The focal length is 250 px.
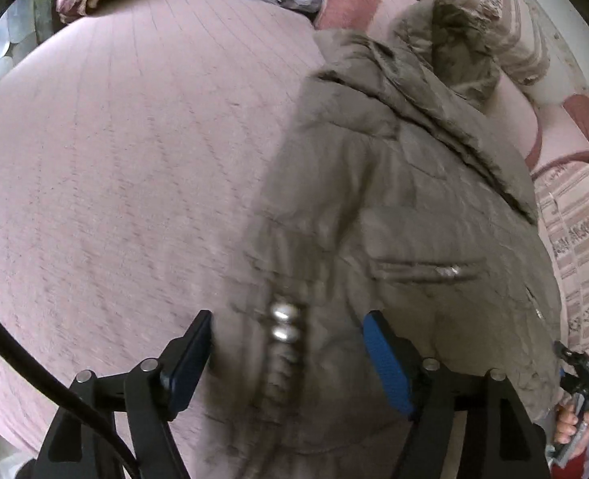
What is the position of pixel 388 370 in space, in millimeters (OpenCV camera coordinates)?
(36, 49, 80)

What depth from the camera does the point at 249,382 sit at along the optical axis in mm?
98

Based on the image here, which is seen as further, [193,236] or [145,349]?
[193,236]

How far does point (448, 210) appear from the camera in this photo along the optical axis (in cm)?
18.3

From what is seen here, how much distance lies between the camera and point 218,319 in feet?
0.359

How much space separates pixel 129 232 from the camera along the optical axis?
118mm

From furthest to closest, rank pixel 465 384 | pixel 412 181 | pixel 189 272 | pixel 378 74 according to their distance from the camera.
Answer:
pixel 378 74, pixel 412 181, pixel 189 272, pixel 465 384

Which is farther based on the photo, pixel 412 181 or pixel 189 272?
pixel 412 181

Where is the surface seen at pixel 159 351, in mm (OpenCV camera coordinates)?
(-66, 54, 99)

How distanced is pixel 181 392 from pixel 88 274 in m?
0.087

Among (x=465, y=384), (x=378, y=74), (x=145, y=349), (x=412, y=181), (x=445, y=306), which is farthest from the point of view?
(x=378, y=74)

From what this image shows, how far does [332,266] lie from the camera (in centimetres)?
13.1

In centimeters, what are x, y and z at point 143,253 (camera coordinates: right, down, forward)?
(-8.1, 0.7, 11.6)

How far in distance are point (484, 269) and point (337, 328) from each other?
156 millimetres

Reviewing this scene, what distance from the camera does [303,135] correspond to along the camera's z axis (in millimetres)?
157

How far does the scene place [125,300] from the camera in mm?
103

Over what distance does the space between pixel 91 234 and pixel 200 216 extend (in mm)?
69

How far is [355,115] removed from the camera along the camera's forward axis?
18.1 cm

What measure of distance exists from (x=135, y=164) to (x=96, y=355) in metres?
0.120

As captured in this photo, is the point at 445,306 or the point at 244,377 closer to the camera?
the point at 244,377

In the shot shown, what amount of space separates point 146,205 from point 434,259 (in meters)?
0.189

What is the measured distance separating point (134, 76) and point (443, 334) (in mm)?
346

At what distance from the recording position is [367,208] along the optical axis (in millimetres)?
154
